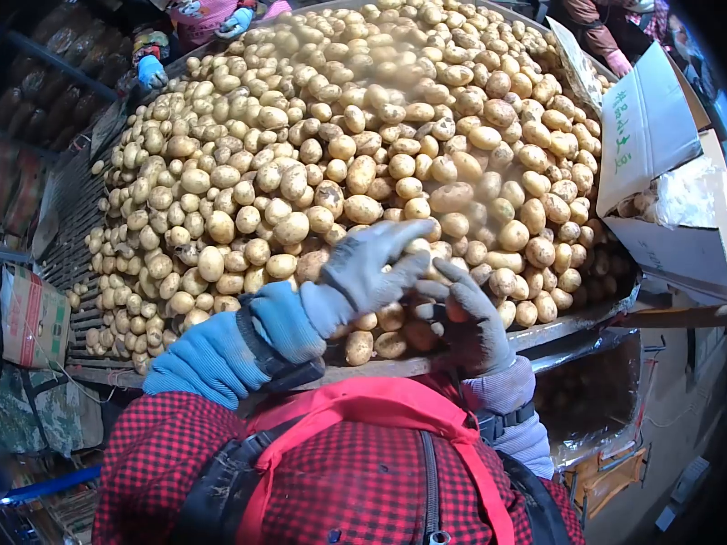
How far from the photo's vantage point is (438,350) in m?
0.41

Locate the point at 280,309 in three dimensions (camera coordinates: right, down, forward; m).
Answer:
(-0.079, 0.035, 0.258)

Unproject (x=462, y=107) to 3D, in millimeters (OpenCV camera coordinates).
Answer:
(184, -296, 417)

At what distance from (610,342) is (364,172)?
1.893 ft

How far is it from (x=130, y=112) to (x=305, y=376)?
44.04 inches

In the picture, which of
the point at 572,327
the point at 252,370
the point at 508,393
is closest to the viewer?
the point at 252,370

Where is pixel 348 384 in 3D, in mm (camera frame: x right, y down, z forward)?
(-14, 115, 272)

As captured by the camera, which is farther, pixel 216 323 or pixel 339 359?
pixel 339 359

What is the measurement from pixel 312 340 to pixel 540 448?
0.37m

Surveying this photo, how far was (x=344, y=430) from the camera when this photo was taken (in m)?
0.35

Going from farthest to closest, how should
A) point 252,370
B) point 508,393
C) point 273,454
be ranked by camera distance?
1. point 508,393
2. point 252,370
3. point 273,454

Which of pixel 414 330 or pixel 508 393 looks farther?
pixel 414 330

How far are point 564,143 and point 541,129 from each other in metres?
0.06

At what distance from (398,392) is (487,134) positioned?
1.352ft

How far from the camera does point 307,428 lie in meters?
0.18

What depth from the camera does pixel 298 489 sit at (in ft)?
0.56

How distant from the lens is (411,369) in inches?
15.61

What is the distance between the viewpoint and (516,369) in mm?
312

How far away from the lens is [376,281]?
0.919 feet

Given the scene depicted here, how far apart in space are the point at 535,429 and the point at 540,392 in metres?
0.38

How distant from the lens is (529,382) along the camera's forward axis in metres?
0.31

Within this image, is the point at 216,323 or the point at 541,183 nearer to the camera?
the point at 216,323

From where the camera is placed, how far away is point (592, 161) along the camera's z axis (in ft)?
1.26
